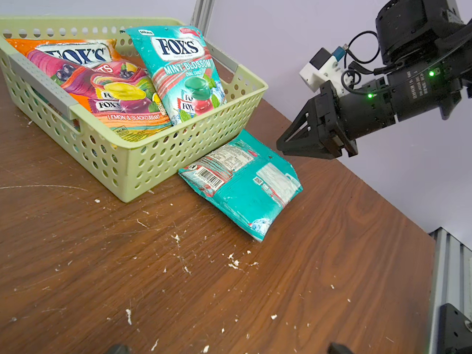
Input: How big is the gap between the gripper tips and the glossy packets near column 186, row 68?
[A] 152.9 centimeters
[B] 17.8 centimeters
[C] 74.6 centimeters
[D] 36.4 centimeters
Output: D
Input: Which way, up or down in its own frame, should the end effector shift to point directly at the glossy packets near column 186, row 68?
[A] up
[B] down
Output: A
